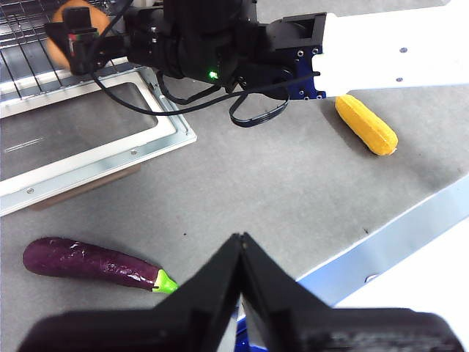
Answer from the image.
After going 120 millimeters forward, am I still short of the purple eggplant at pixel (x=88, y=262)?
yes
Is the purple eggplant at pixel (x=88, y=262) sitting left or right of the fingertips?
Left!
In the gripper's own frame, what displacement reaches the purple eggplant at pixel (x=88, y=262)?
169 millimeters to the left, 148 millimeters down, 209 millimeters forward
